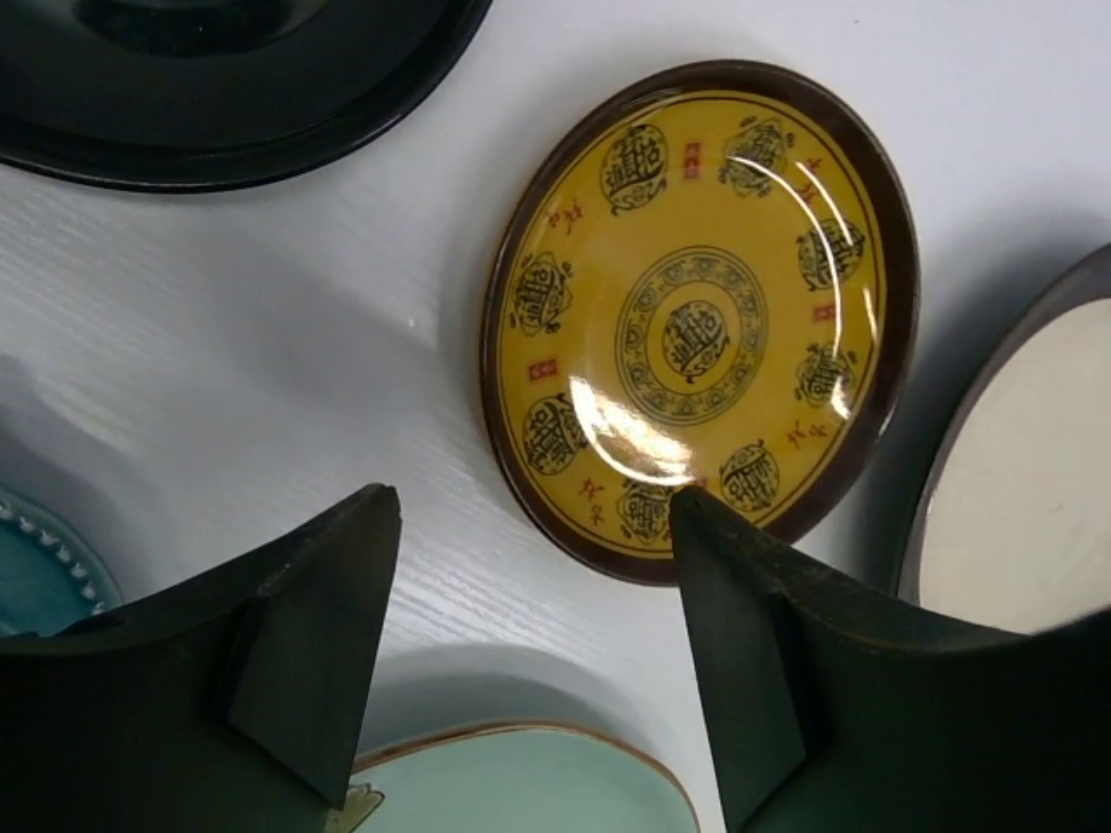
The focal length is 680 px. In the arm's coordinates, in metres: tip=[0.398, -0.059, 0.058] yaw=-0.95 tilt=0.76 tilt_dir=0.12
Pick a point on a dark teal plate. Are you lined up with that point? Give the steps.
Dark teal plate: at (56, 585)
Going straight down, the gripper lands at: (474, 451)
Gap right in the picture ≈ -0.095 m
Gap up in the picture ≈ -0.012 m
Picture right, in the arm's axes = (cos(yaw), sin(yaw)) = (cos(-0.95), sin(-0.95)) = (0.582, -0.813)
Picture up, in the arm's axes = (-sin(yaw), cos(yaw)) = (0.813, 0.582)
Move = gap right · picture right + gap up · picture up = -0.095 · (0.582, -0.813) + (-0.012) · (0.813, 0.582) = (-0.065, 0.070) m
New position = tip + move = (0.398, -0.059) + (-0.065, 0.070) = (0.333, 0.011) m
Length of the move = √((-0.065)² + 0.070²) = 0.096 m
Lined up (within 0.02 m)? 0.096 ≥ 0.02, so no
